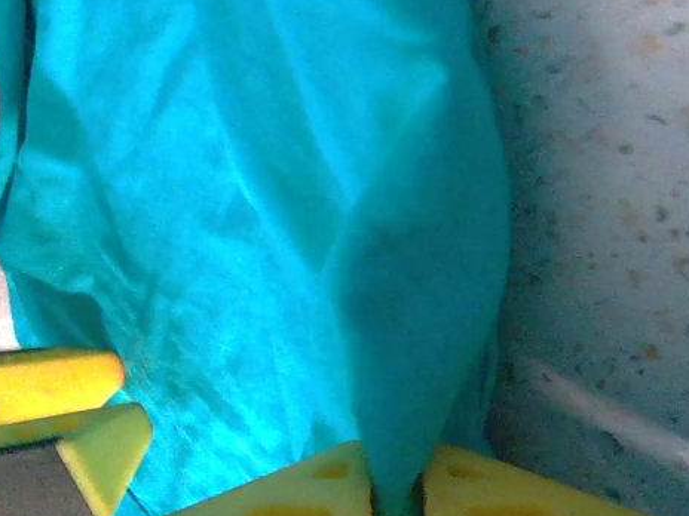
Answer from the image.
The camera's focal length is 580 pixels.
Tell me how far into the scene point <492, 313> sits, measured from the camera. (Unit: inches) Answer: Approximately 3.8in.
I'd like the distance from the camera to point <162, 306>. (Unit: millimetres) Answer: Around 211mm.
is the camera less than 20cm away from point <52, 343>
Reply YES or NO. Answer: NO
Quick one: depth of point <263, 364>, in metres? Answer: It's 0.178m away.
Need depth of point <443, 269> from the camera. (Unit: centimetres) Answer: It's roughly 9.2cm from the lens.
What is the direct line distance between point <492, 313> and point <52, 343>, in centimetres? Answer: That's roughly 27.6cm.
